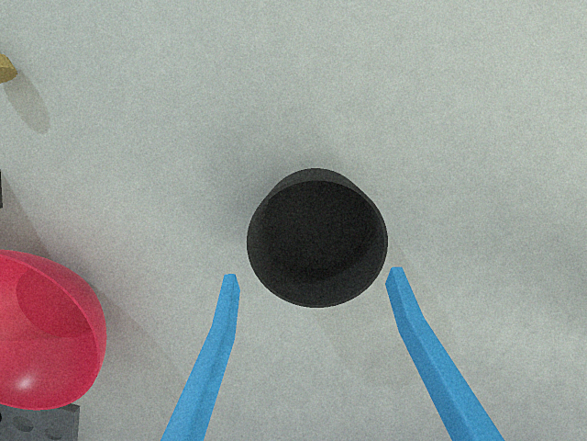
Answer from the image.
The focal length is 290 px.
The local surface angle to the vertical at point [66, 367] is 39°.
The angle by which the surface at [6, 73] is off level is 90°.
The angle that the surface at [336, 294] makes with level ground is 88°.
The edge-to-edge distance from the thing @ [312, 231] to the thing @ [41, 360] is 13 centimetres.
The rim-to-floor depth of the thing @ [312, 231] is 5 centimetres.
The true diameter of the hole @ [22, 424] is 2 centimetres.
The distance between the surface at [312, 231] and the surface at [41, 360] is 28 centimetres.
